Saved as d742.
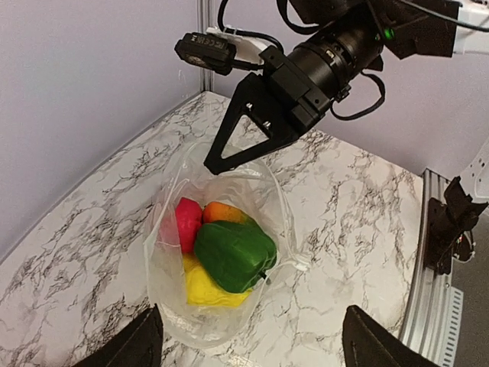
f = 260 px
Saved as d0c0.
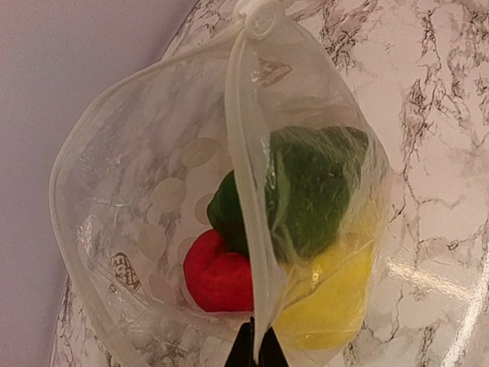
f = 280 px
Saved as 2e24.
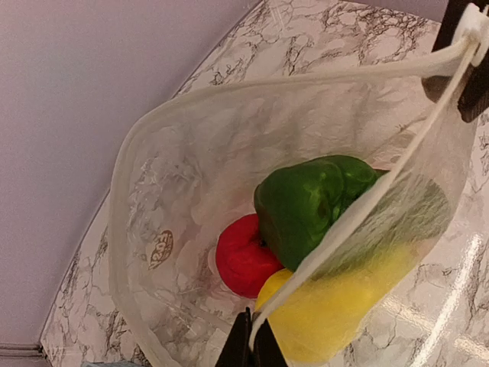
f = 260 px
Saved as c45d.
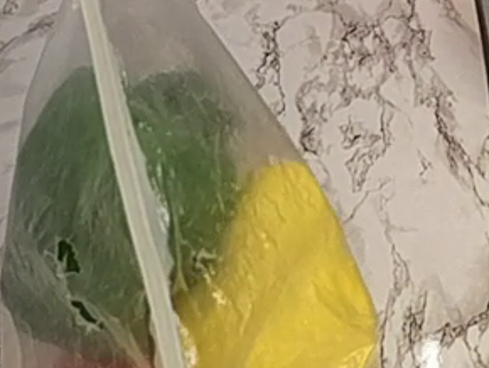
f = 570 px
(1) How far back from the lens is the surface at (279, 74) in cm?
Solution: 48.9
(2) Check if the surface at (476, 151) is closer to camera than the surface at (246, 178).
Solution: no
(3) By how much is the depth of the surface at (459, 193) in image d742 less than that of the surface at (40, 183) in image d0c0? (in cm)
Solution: 7.2
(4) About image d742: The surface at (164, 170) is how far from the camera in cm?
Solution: 54.4
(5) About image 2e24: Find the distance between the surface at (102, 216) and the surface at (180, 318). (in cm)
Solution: 27.9
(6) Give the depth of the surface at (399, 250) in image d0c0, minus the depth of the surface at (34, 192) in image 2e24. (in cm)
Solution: -12.6
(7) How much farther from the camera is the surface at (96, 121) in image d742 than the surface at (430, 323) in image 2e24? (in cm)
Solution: 28.7
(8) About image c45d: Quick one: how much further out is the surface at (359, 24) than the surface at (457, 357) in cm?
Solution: 19.4
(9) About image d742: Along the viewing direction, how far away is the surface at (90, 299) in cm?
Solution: 34.6
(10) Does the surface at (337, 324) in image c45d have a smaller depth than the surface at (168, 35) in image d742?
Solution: yes
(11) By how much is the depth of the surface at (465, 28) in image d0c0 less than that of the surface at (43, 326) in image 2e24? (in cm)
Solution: 17.5
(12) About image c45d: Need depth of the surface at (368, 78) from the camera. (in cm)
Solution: 49.5
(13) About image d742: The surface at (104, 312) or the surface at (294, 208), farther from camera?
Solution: surface at (294, 208)
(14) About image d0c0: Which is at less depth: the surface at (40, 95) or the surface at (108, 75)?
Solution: surface at (40, 95)
